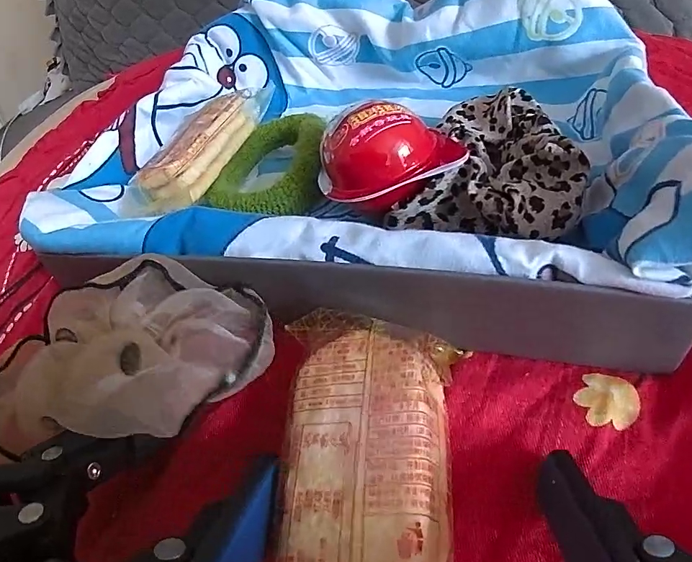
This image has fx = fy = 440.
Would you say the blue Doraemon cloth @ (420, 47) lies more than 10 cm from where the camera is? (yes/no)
yes
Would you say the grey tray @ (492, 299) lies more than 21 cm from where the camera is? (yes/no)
no
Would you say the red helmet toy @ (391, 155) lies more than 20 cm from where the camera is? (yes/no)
no
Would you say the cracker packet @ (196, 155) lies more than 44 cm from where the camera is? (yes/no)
no
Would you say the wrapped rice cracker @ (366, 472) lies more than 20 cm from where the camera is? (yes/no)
no
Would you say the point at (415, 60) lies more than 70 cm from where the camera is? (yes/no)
no
